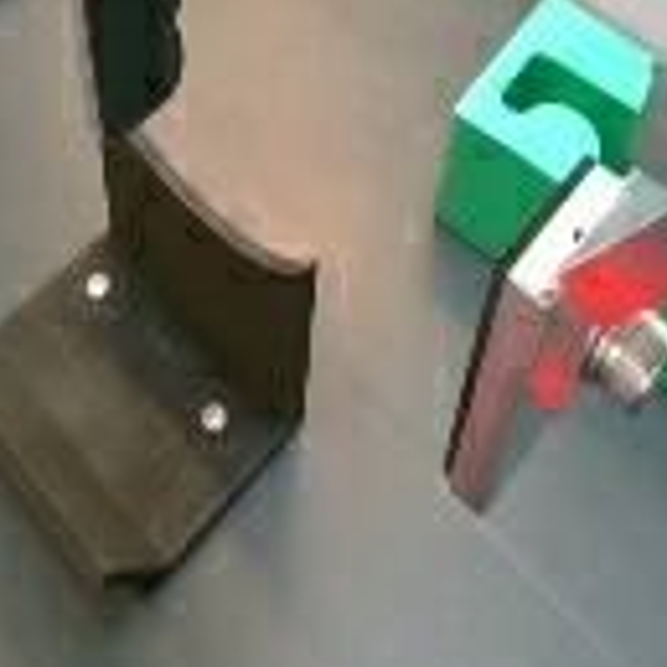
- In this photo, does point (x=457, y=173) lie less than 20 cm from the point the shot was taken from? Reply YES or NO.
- NO
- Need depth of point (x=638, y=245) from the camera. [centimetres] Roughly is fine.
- About 10 cm from the camera.
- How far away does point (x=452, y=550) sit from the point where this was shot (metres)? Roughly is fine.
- It's about 0.32 m away.
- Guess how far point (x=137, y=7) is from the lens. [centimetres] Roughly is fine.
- Its depth is about 16 cm.
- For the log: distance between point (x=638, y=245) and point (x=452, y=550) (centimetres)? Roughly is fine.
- 23 cm or so.
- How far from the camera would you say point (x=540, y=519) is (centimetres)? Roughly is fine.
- Point (x=540, y=519) sits about 33 cm away.
